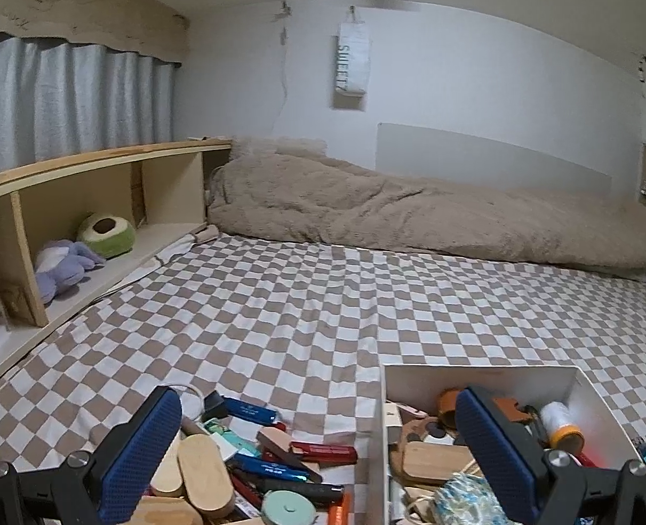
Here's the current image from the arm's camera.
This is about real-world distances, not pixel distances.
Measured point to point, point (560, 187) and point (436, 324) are 107.5 centimeters apart.
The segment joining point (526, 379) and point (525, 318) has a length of 38.9 centimeters.
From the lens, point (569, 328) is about 58.8 centimeters away.
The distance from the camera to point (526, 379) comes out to 31.1 centimeters.
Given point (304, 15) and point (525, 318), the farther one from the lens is point (304, 15).
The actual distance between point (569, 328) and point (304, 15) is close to 140.5 centimeters.
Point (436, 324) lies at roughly 61.1 centimeters from the camera.
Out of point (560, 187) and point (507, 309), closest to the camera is point (507, 309).
